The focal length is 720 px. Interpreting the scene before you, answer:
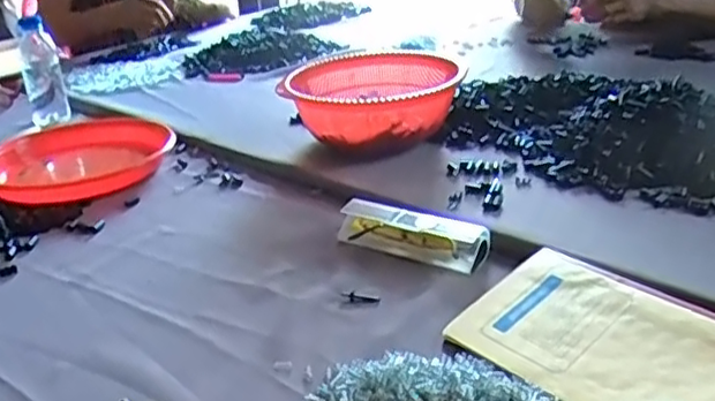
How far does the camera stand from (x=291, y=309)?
0.66 m

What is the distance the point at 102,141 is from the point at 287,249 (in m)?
0.47

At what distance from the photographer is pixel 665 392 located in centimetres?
50.5

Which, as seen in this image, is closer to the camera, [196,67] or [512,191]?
[512,191]

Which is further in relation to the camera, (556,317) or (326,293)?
(326,293)

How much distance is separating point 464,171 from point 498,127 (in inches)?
5.35

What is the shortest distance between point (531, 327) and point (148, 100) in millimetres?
919

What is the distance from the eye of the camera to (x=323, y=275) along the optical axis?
71.0cm

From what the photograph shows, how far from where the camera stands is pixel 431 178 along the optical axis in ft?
2.90

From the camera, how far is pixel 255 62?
4.645 feet

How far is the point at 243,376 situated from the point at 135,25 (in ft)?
4.86

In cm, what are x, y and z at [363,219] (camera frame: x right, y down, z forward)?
(0.7, 2.0, 76.3)

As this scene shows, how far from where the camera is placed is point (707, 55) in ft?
4.15

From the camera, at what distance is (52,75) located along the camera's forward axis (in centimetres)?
126.0

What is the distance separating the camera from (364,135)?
2.960 ft

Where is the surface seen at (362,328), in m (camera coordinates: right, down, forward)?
(0.005, 0.112, 0.630)

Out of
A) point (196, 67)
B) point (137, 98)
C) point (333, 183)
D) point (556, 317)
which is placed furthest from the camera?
point (196, 67)

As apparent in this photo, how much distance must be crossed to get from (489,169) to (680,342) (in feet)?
1.19

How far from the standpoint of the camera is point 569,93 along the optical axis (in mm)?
1026

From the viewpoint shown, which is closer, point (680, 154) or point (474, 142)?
point (680, 154)

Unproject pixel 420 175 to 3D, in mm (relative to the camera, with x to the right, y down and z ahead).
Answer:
(77, -30, 889)

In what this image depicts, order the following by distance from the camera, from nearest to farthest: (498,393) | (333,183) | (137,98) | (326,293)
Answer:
(498,393) < (326,293) < (333,183) < (137,98)

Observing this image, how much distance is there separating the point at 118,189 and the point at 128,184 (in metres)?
0.02
